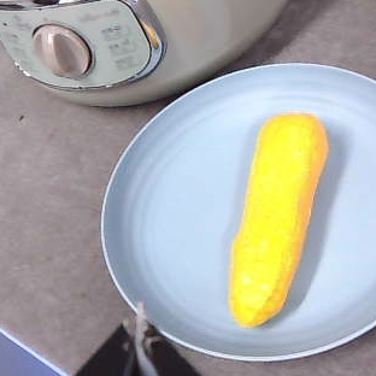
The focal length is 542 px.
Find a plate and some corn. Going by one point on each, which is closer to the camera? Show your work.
Plate: at (164, 203), depth: about 36.5 cm
Corn: at (276, 218), depth: about 29.7 cm
Comparison: 29.7 < 36.5
Answer: corn
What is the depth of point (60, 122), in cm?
44.7
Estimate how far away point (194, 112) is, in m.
0.377
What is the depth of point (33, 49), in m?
0.349
